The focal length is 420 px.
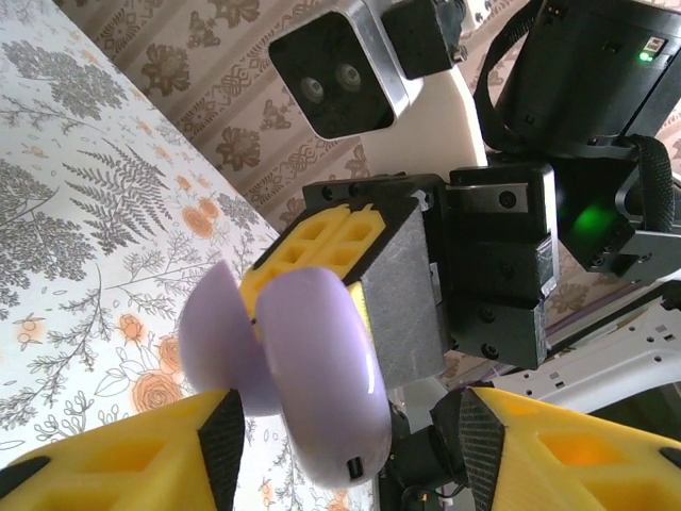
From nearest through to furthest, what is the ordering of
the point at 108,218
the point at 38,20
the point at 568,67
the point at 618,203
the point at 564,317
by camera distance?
the point at 568,67 < the point at 618,203 < the point at 108,218 < the point at 38,20 < the point at 564,317

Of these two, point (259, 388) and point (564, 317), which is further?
point (564, 317)

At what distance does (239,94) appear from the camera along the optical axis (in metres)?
0.58

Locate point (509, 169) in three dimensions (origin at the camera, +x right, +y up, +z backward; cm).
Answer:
(5.4, 2.8, -13.5)

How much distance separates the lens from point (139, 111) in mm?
488

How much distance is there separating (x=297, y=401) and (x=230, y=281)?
3.1 cm

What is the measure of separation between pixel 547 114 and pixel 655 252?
3.83 inches

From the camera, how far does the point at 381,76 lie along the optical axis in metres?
0.13

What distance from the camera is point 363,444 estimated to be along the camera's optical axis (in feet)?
0.29

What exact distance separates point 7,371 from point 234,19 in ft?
1.61

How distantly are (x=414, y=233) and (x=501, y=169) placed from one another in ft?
0.13

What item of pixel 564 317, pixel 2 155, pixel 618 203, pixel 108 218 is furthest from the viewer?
pixel 564 317

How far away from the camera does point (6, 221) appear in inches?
10.65

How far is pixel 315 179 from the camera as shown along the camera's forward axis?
64.1cm

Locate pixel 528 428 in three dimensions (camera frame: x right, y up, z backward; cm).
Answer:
(3.1, -2.9, -6.9)

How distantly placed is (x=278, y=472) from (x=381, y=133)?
29.5cm

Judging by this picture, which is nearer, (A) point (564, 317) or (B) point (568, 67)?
(B) point (568, 67)

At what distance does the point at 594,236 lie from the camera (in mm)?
219

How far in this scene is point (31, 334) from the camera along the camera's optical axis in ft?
0.80

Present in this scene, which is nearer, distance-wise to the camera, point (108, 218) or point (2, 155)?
point (2, 155)

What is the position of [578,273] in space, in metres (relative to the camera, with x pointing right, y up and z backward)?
(0.414, -0.030, -0.728)

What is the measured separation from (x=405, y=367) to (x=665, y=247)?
170 mm

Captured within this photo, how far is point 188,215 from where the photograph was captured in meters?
0.45
